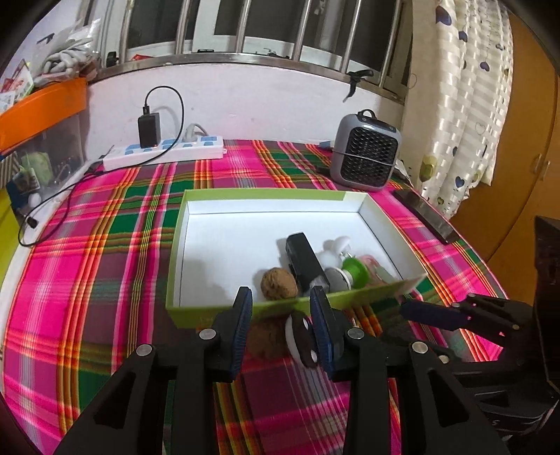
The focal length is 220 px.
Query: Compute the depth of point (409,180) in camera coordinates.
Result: 18.6 inches.
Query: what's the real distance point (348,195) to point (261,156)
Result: 8.7 inches.
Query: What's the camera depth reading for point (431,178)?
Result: 17.2 inches.
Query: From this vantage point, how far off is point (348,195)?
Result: 11.1 inches.
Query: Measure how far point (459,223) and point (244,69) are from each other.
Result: 42.6 inches.
